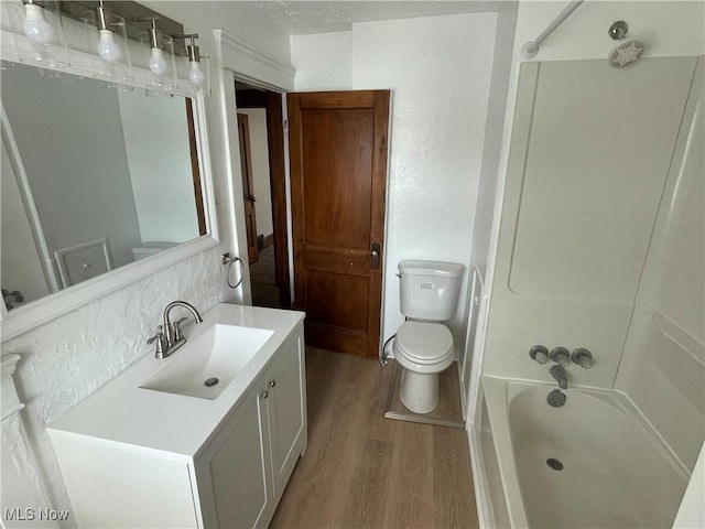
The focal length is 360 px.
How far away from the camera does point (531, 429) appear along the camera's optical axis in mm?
1811

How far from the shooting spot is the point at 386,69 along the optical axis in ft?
7.41

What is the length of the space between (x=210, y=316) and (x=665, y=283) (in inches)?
82.1

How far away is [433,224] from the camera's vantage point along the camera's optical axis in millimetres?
2467

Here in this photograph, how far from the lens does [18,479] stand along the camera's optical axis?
919 millimetres

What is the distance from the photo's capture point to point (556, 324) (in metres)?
1.81

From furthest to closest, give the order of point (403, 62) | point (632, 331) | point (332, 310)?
point (332, 310) → point (403, 62) → point (632, 331)

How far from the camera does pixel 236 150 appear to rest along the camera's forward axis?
6.22 ft

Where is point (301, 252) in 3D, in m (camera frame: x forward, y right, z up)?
(2.70, -0.39, 0.09)

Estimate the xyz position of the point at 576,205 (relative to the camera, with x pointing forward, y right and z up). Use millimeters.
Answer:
(1663, 1047, 275)

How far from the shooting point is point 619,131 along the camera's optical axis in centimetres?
155

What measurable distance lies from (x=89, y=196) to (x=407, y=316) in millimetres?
1917

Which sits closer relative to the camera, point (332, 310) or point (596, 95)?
point (596, 95)

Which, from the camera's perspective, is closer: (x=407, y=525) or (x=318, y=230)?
(x=407, y=525)

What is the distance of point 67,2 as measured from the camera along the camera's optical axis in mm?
965

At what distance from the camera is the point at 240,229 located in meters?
2.01

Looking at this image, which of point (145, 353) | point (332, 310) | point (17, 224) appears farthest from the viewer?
point (332, 310)

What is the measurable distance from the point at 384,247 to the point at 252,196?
2.88 metres

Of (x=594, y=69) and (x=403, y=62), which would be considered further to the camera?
(x=403, y=62)

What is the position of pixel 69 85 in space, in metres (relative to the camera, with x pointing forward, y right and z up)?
(1.04, -0.83, 0.52)

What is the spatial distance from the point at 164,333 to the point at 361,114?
5.70 ft

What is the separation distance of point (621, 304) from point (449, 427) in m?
1.14

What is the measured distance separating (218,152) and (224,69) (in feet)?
1.28
